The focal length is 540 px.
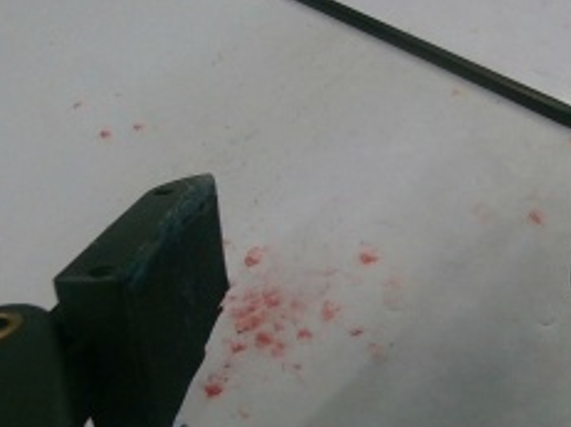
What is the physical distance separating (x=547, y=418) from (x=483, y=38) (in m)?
0.123

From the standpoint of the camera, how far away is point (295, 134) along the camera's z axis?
0.175 metres

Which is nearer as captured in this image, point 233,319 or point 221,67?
point 233,319

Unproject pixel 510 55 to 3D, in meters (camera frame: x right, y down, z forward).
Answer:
(0.072, -0.051, 0.165)

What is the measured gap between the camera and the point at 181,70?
21.2 cm

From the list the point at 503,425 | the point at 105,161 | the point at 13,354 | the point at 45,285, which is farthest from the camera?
the point at 105,161

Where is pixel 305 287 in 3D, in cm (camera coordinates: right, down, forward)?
(0.6, 2.0, 14.2)

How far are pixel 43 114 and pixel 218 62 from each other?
2.68 inches

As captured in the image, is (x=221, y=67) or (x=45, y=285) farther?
(x=221, y=67)

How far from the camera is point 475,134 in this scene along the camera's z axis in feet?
0.506

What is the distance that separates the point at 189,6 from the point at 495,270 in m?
0.173

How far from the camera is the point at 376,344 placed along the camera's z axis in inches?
4.99

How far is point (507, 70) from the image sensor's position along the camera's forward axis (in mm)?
162

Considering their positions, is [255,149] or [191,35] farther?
[191,35]

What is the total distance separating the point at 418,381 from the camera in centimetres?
11.8

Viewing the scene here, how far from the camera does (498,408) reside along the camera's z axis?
109 millimetres

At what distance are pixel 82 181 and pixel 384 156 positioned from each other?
100mm

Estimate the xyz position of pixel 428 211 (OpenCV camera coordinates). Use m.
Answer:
(0.040, -0.001, 0.144)

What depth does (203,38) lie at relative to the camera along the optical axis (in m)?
0.220

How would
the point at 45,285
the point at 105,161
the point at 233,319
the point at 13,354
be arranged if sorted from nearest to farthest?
the point at 13,354
the point at 233,319
the point at 45,285
the point at 105,161

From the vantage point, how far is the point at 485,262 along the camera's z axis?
13.0cm

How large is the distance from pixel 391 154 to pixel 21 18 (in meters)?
0.195

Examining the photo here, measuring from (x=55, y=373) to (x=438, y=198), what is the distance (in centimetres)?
10.7
